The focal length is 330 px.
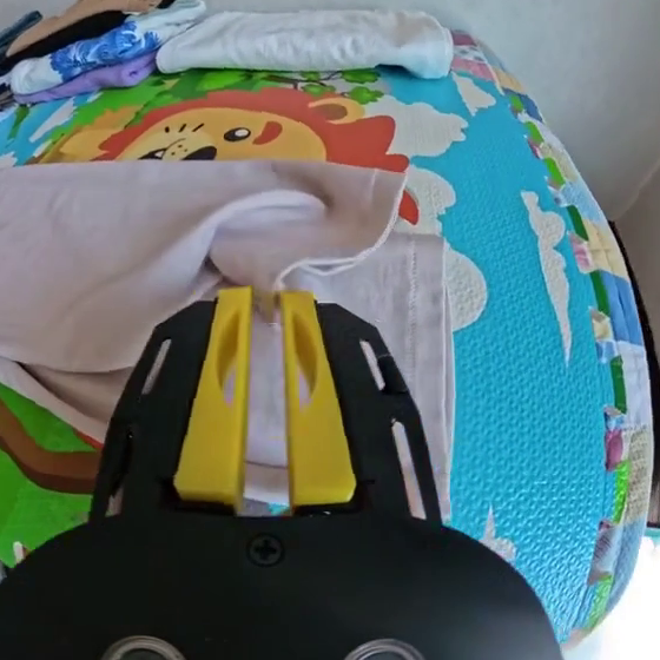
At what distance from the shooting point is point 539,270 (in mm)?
314

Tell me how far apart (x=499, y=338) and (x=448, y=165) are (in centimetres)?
23.3

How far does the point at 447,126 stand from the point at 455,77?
21.5cm

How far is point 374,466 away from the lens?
69mm

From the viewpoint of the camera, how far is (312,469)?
0.221ft

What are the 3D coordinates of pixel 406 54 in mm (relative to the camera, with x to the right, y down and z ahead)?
(151, -451, 438)

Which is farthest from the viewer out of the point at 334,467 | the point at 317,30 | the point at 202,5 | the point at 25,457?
the point at 202,5

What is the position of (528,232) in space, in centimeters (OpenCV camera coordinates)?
(22.9, -10.2, 33.6)

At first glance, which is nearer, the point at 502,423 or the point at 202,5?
the point at 502,423

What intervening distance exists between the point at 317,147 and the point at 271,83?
246 millimetres

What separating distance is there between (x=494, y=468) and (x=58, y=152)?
0.774 metres

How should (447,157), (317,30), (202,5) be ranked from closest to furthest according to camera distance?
(447,157) → (317,30) → (202,5)

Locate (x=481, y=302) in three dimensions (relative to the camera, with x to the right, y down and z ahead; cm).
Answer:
(14.2, -2.3, 29.6)

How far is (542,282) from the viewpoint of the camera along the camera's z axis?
30.8 centimetres

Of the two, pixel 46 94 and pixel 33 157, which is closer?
pixel 33 157

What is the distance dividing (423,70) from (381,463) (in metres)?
0.640

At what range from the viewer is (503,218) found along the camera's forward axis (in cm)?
34.3

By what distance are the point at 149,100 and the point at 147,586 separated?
0.723 metres

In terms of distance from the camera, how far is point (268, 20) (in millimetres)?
536

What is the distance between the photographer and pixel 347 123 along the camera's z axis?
1.379ft

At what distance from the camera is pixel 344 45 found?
1.455 ft

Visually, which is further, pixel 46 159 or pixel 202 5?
pixel 202 5

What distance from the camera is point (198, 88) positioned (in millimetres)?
487
